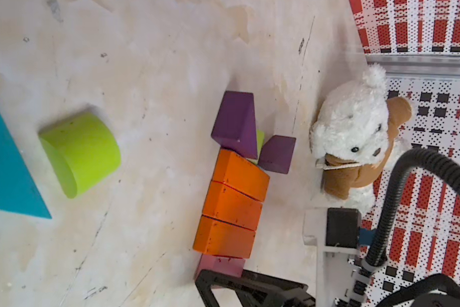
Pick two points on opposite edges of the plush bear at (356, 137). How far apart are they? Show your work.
True size ≈ 18.9 cm
Edges: (326, 192), (386, 84)
Size in pixels = √((386 - 326)² + (192 - 84)²) = 124 px
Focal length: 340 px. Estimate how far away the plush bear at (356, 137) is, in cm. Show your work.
Depth = focal length · true size / size in pixels = 340 · 18.9 / 124 = 51.8 cm
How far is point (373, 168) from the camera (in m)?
0.599
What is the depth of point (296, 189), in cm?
49.7
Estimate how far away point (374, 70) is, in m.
0.491
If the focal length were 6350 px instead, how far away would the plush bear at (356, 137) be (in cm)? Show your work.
Depth = focal length · true size / size in pixels = 6350 · 18.9 / 124 = 967.9 cm
